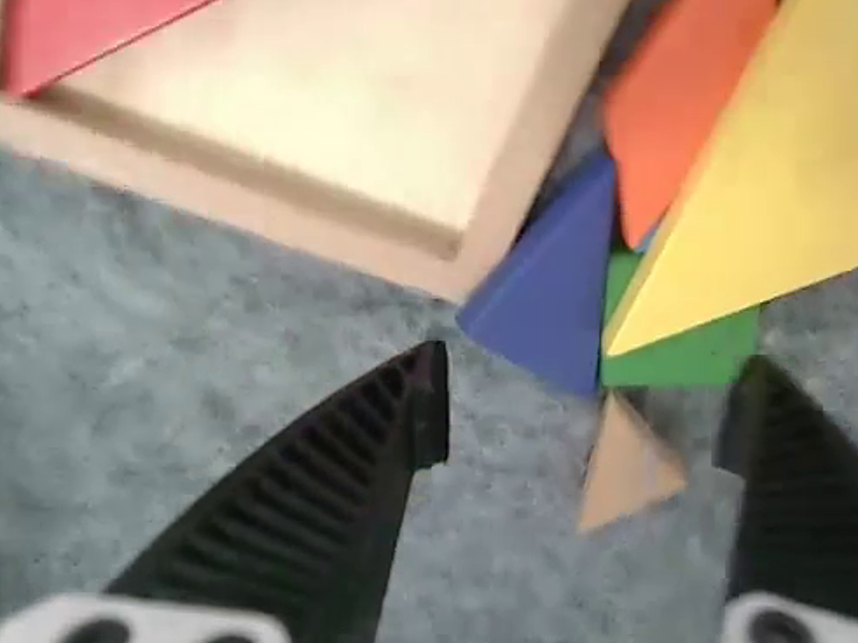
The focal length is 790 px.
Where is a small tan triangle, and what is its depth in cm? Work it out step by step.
Pixel: (628, 462)
Edge pixels: (590, 459), (686, 479)
Apparent size = sqrt((686 - 590)^2 + (479 - 459)^2) = 98 px
Real size: about 2.5 cm
Distance = focal length * real size / apparent size = 790 * 2.5 / 98 = 20.2 cm
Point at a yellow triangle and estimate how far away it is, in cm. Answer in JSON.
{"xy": [785, 173], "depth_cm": 15.6}
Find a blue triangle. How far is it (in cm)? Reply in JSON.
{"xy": [549, 285], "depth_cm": 16.9}
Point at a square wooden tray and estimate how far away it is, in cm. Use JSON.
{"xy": [367, 69], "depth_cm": 16.2}
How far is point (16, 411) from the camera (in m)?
0.206
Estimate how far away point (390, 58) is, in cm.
16.2
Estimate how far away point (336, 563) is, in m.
0.085
